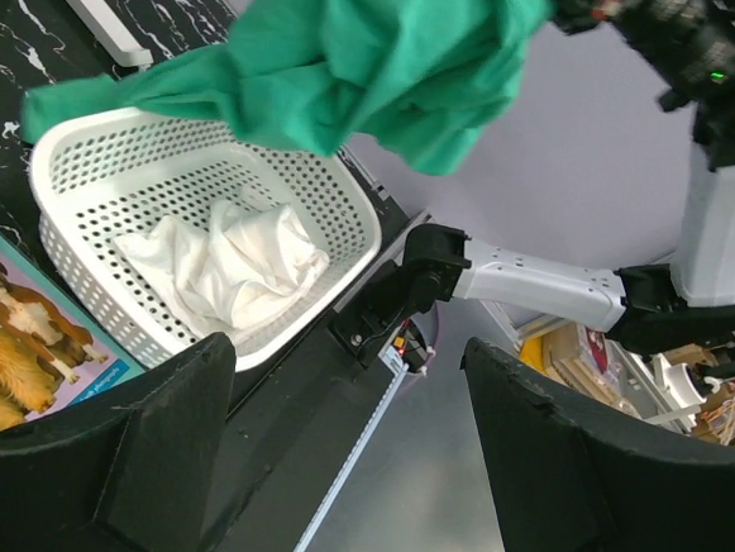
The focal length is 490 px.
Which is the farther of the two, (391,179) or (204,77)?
(391,179)

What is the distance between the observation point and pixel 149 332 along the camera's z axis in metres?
0.340

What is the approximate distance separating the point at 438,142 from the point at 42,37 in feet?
1.423

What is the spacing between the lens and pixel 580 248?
0.834 metres

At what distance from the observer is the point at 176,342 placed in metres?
0.348

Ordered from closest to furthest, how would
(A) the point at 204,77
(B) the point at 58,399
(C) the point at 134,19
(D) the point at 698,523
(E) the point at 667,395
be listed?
(D) the point at 698,523
(B) the point at 58,399
(A) the point at 204,77
(C) the point at 134,19
(E) the point at 667,395

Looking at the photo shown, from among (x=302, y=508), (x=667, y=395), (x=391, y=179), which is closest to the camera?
(x=302, y=508)

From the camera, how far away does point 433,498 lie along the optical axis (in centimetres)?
56.6

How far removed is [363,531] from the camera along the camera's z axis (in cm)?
47.9

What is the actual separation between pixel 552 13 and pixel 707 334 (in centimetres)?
39.4

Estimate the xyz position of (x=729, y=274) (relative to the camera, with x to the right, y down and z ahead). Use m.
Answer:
(0.370, -0.002, 0.505)

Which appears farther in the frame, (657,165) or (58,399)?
(657,165)

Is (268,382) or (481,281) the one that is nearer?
(268,382)

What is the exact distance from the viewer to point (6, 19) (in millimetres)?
487

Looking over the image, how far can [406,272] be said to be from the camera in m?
0.576

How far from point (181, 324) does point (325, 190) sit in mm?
265

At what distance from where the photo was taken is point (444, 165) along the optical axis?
1.379ft

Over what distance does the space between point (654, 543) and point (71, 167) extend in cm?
46.0

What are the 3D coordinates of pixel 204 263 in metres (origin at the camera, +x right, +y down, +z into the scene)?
(-0.154, -0.011, 0.463)

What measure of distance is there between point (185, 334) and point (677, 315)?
514 millimetres

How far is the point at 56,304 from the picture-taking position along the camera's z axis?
0.381 m

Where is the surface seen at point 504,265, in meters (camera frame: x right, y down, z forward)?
(0.155, -0.012, 0.564)

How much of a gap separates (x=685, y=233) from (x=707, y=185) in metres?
0.074
